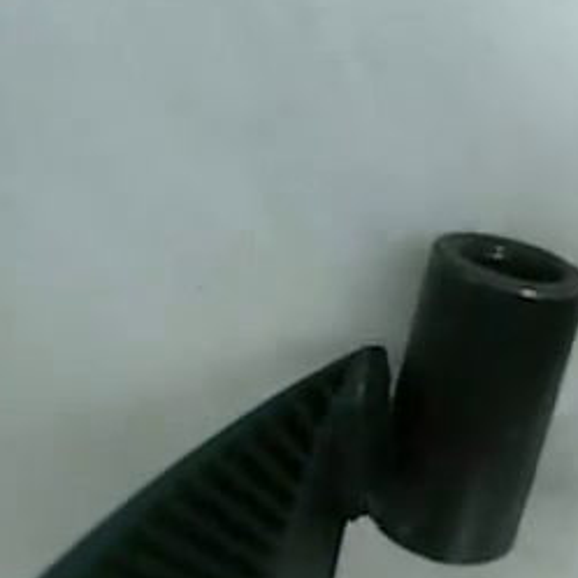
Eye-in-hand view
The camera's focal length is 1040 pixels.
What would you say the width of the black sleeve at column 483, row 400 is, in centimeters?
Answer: 2.0 cm
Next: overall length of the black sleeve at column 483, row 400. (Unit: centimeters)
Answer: 4.2 cm
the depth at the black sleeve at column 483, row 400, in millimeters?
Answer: 127 mm
